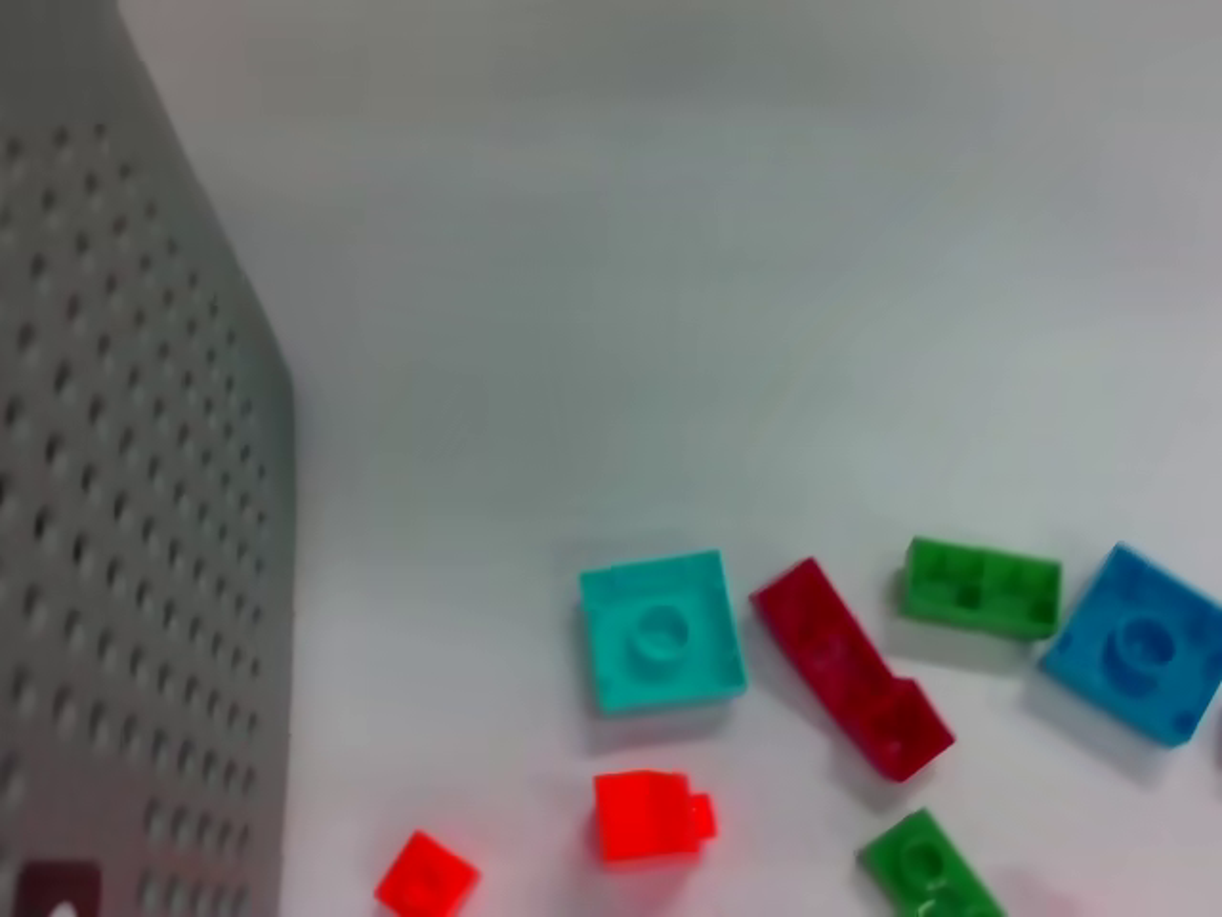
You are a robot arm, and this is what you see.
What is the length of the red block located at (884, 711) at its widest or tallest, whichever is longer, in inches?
2 inches
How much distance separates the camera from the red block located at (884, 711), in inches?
9 inches
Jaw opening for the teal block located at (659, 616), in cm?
3 centimeters
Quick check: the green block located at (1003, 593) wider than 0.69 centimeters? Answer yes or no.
yes
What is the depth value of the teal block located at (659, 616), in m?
0.25 meters
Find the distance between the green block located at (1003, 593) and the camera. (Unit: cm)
25 centimeters
